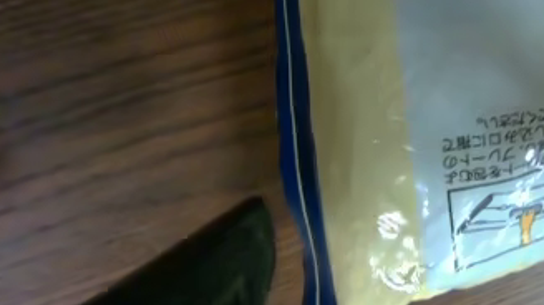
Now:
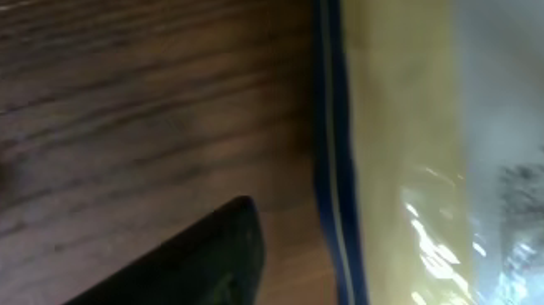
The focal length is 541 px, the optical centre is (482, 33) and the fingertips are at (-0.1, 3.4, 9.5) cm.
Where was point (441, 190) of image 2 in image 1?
[390, 160]
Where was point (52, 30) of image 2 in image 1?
[38, 27]
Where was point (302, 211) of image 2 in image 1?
[272, 189]
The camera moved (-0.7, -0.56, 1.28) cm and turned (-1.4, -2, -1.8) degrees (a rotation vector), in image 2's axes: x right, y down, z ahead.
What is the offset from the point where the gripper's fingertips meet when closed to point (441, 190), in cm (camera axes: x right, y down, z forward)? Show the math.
Match in image 1: (390, 160)
Lens distortion: small
With the camera's turn undone = (390, 160) rotated by (1.4, 2, 1.8) degrees = (406, 143)
Parallax in y = 143 - 190 = -47 px
Pixels from centre = 143 - 33 = 110 px
Depth = (focal length * move down - pixels from centre * move ahead) / parallax = (541 * (-0.56) - 110 * 1.28) / (-47) = (-302.96 - 140.8) / (-47) = -443.76 / (-47) = 9.4 cm
Right of the camera = (x - centre x) * depth / focal length = (441 - 482) * 9.4 / 541 = -0.7 cm
Down from the camera = (y - centre y) * depth / focal length = (190 - 33) * 9.4 / 541 = 2.7 cm
Offset = (right, down, depth) - fingertips = (-0.7, 2.7, 9.4) - (-0.1, 3.4, 9.5) = (-0.6, -0.7, -0.1) cm
Between the fingers? yes
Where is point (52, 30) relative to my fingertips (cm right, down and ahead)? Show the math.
Match in image 1: (38, 27)
Lens distortion: small
With the camera's turn undone = (38, 27) rotated by (1.4, 2, 1.8) degrees = (69, 1)
Parallax in y = 1 - 30 = -29 px
Pixels from centre = 1 - 33 = -32 px
Depth = (focal length * move down - pixels from centre * move ahead) / parallax = (541 * (-0.56) - (-32) * 1.28) / (-29) = (-302.96 - (-40.96)) / (-29) = -262 / (-29) = 9.0 cm
Right of the camera = (x - centre x) * depth / focal length = (52 - 482) * 9.0 / 541 = -7.2 cm
Down from the camera = (y - centre y) * depth / focal length = (30 - 33) * 9.0 / 541 = 0.0 cm
Offset = (right, down, depth) - fingertips = (-7.2, 0.0, 9.0) - (-0.1, 3.4, 9.5) = (-7.1, -3.4, -0.5) cm
Between the fingers? no
